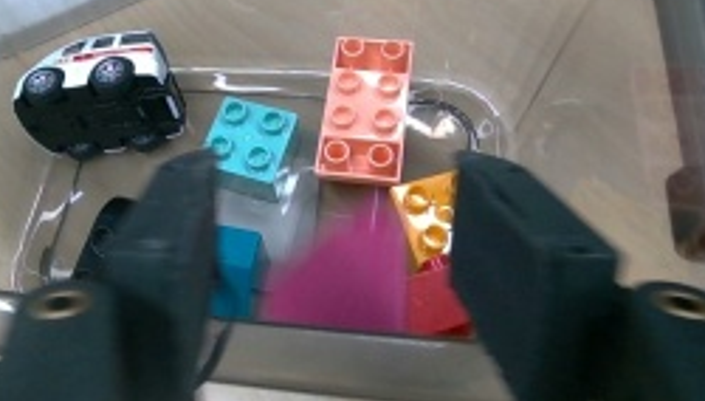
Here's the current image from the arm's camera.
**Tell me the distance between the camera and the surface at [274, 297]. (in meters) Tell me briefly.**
Approximately 0.213 metres.

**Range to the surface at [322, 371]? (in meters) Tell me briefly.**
0.103 metres from the camera.

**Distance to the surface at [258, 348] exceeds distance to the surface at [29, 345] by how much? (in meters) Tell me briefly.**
The surface at [258, 348] sits 0.032 metres further back.

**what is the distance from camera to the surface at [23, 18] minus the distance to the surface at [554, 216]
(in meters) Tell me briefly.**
0.200 metres behind.

